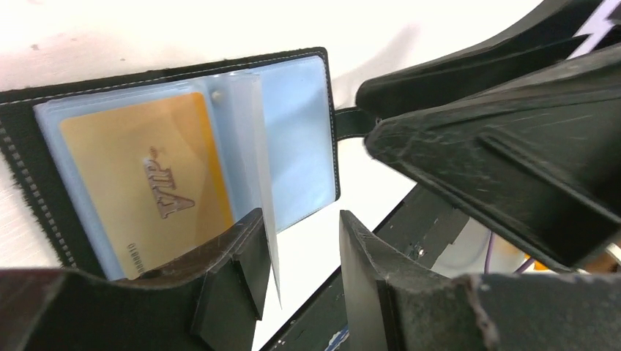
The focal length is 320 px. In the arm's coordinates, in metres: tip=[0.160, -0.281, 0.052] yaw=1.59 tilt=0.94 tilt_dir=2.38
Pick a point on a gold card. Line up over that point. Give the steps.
Gold card: pixel (140, 145)
Where the gripper would land: (263, 197)
Offset right in the picture: about -0.056 m
Offset up in the picture: about 0.034 m
Picture right, in the arm's axes = (cos(yaw), sin(yaw)) = (cos(1.59), sin(1.59)) = (-0.019, 1.000)
Picture up, in the arm's axes = (-sin(yaw), cos(yaw)) = (-1.000, -0.019)
Move = offset right * picture right + offset up * picture up = -0.056 * (-0.019, 1.000) + 0.034 * (-1.000, -0.019) = (-0.033, -0.057) m
Goal = tip + move = (0.160, -0.281) + (-0.033, -0.057) = (0.127, -0.338) m
Distance to move = sqrt((-0.033)^2 + (-0.057)^2) = 0.066 m
Lined up to begin with (within 0.02 m)? 0.066 >= 0.02, so no
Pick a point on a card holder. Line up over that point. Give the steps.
Card holder: pixel (259, 102)
Where the gripper would land: (263, 197)
Offset right in the picture: about 0.002 m
Offset up in the picture: about 0.050 m
Picture right, in the arm's axes = (cos(yaw), sin(yaw)) = (cos(1.59), sin(1.59)) = (-0.019, 1.000)
Picture up, in the arm's axes = (-sin(yaw), cos(yaw)) = (-1.000, -0.019)
Move = offset right * picture right + offset up * picture up = 0.002 * (-0.019, 1.000) + 0.050 * (-1.000, -0.019) = (-0.050, 0.001) m
Goal = tip + move = (0.160, -0.281) + (-0.050, 0.001) = (0.110, -0.280) m
Distance to move = sqrt((-0.050)^2 + 0.001^2) = 0.050 m
Lined up to begin with (within 0.02 m)? 0.050 >= 0.02, so no
